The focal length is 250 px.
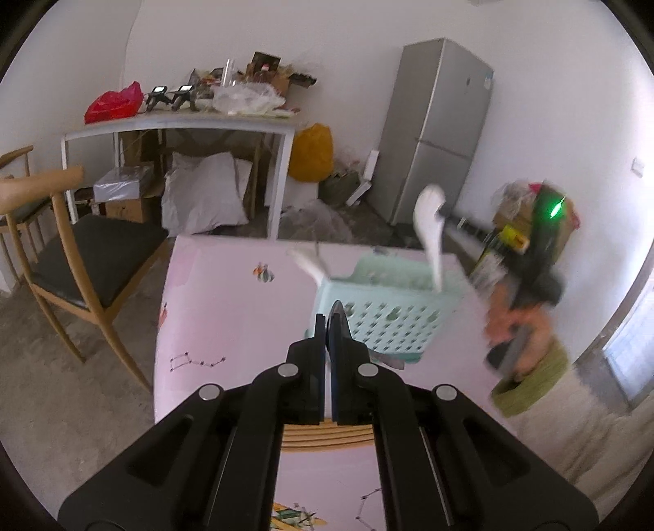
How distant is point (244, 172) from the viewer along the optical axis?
1439mm

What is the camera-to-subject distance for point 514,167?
1446 mm

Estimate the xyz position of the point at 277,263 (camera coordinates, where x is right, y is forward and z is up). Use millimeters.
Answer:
(-104, 504, -5)

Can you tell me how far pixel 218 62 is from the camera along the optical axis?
1418 millimetres

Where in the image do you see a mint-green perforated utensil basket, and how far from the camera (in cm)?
[384, 310], 28.0 cm

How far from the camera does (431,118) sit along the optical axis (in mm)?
1512

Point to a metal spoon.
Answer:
(340, 322)

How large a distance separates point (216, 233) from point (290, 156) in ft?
2.40

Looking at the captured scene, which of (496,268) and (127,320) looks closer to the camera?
(127,320)

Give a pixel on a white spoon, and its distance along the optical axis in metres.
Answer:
(309, 263), 0.274 metres

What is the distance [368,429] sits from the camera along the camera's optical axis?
25.7 cm

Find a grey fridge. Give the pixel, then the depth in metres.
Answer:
(433,130), 1.577 metres

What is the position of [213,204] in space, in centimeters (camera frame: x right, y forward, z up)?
(-70.1, 138.9, 34.0)

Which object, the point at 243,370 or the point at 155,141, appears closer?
the point at 243,370

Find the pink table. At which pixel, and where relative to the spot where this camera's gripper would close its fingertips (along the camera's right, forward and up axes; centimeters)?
[229, 310], offset (-15.7, 24.1, -4.3)

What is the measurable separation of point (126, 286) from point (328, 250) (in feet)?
1.63

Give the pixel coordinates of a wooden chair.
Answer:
[69, 244]

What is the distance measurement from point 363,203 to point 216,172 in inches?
54.97

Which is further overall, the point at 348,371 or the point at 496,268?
the point at 496,268

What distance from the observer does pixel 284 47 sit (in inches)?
57.47

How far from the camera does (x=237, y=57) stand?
4.722 feet

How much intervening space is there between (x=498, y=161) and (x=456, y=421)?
2207 mm

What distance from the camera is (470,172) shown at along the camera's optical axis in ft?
6.19
